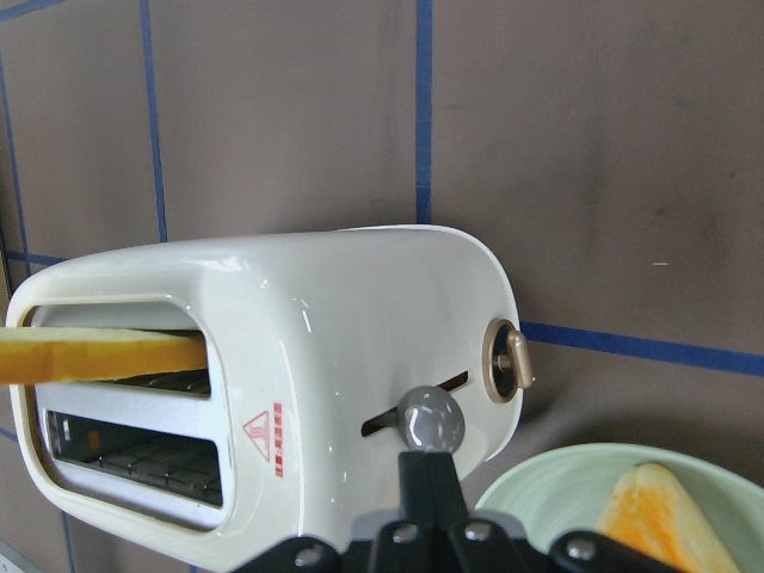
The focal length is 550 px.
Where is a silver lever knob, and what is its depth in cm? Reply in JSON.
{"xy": [429, 419], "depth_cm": 17.5}
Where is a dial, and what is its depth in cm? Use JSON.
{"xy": [509, 364], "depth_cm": 25.3}
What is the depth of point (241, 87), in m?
0.380
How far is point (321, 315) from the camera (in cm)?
17.5
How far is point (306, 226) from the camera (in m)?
0.370
